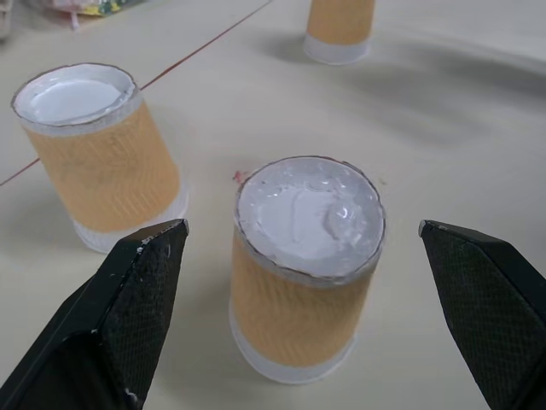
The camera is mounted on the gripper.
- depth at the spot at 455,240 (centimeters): 8.5
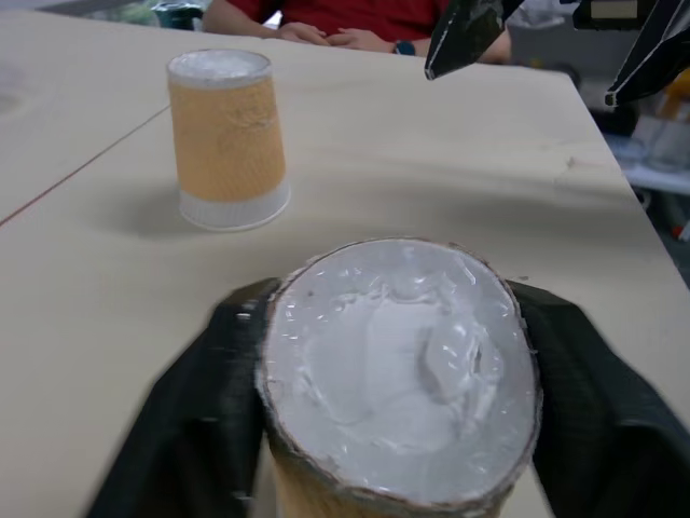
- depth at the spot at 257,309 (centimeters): 7.8
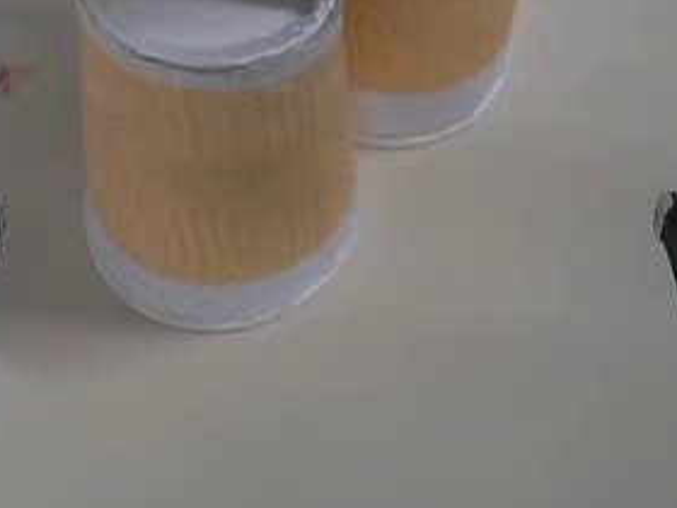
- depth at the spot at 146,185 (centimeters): 19.1
